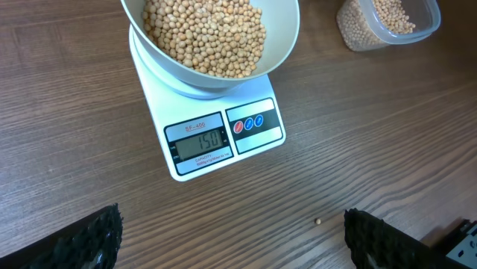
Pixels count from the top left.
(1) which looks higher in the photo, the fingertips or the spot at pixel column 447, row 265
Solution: In the photo, the fingertips appear higher than the spot at pixel column 447, row 265.
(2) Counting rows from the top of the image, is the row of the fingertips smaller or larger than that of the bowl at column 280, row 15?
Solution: The row number is larger for the fingertips.
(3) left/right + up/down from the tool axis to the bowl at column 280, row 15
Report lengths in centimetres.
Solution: To face the bowl head-on, the hand should translate 4.5 centimetres to the right and 7.4 centimetres up.
